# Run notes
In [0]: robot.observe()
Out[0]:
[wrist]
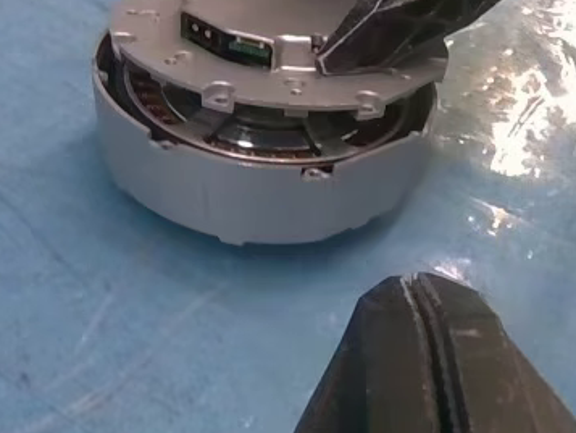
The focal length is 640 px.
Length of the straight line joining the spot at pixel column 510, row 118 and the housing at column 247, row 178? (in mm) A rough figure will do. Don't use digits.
One hundred forty millimetres
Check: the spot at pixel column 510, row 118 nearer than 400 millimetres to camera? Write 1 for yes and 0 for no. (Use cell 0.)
1
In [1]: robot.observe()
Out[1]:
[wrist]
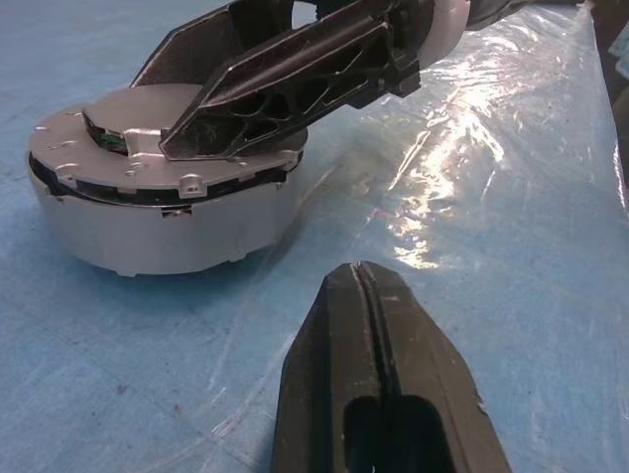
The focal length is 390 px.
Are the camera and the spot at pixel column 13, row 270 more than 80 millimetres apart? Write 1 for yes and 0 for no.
1
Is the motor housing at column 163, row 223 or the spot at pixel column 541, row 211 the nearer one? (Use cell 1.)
The motor housing at column 163, row 223
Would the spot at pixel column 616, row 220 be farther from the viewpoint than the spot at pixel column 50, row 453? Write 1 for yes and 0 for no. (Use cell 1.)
1
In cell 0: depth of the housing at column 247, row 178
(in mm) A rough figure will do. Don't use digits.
One hundred forty-five millimetres
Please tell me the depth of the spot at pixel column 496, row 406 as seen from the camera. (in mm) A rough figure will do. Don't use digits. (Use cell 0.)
Sixty-four millimetres
